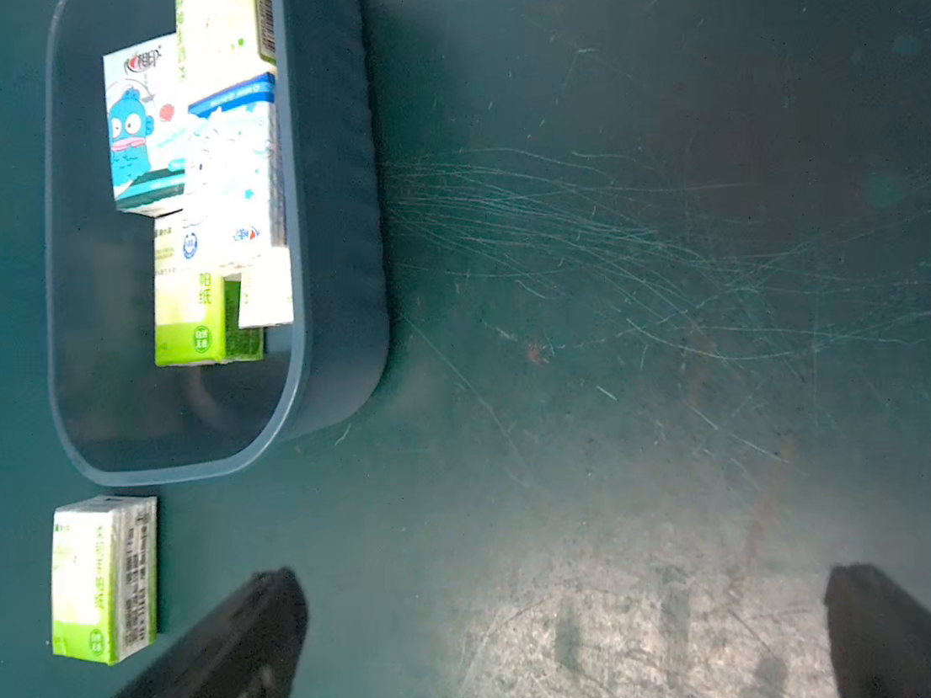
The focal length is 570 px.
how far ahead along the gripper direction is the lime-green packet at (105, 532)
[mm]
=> Looking down the gripper's axis, the fingertips are behind the lime-green packet at (105, 532) by 154 mm.
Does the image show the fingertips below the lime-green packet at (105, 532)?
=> Yes.
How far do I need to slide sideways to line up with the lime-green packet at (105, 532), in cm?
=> Measured sideways from the fingers, the position of the lime-green packet at (105, 532) is 24.2 cm left.
